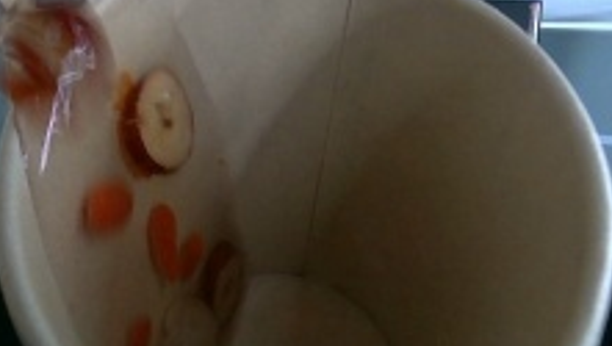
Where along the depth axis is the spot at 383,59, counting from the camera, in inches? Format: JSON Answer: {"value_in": 4.2}
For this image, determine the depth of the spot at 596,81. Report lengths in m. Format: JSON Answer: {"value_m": 1.926}
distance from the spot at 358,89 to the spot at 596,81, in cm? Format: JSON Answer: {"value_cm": 202.1}
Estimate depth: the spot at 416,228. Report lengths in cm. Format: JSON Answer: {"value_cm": 11.9}
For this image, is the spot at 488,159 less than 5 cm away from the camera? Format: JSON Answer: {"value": false}
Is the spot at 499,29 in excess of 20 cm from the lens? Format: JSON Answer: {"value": false}
